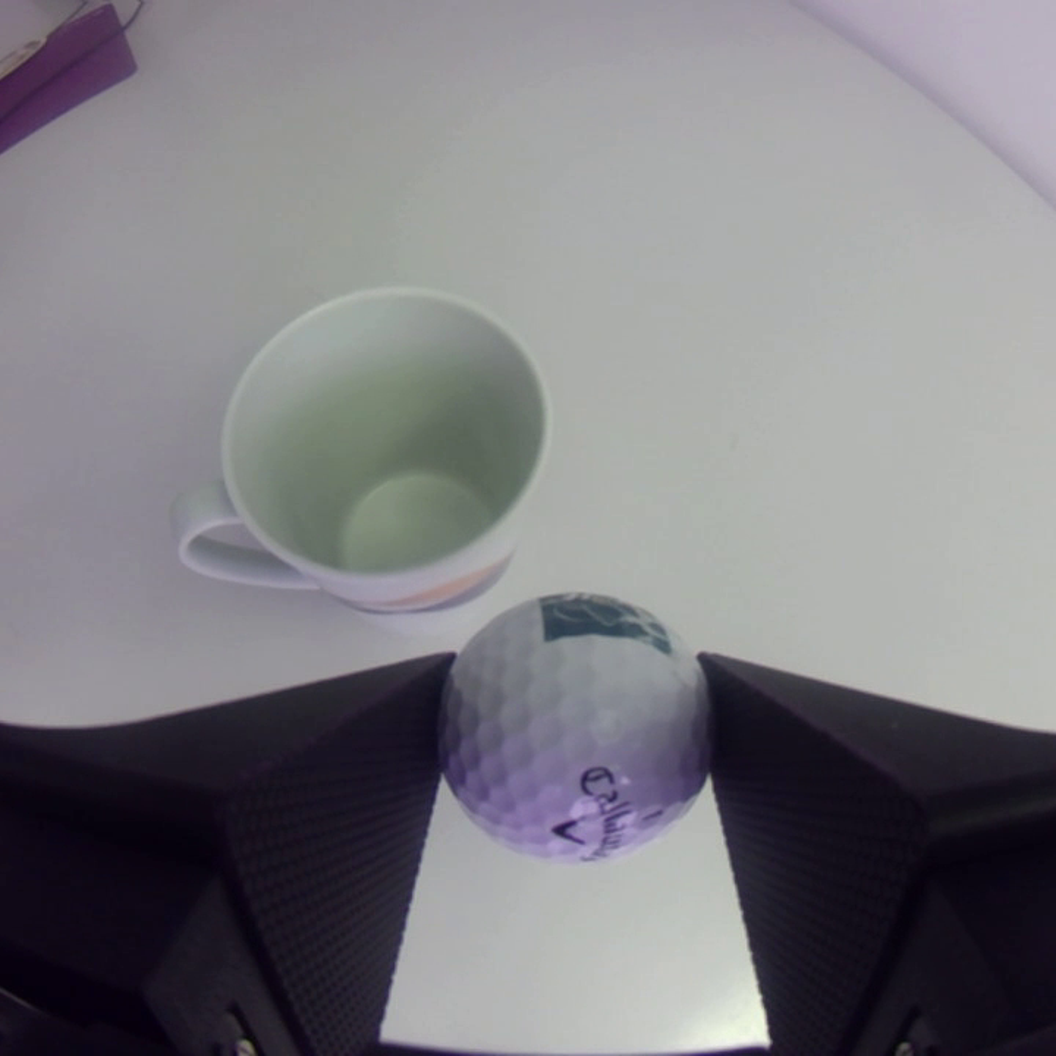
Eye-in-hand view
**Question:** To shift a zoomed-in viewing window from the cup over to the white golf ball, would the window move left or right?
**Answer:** Right

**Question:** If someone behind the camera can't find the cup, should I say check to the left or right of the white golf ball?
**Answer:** Left

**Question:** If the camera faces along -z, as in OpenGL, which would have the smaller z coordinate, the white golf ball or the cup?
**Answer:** The cup

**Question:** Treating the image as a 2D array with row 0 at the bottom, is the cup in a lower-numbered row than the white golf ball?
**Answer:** No

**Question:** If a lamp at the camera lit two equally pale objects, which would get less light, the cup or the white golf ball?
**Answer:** The cup

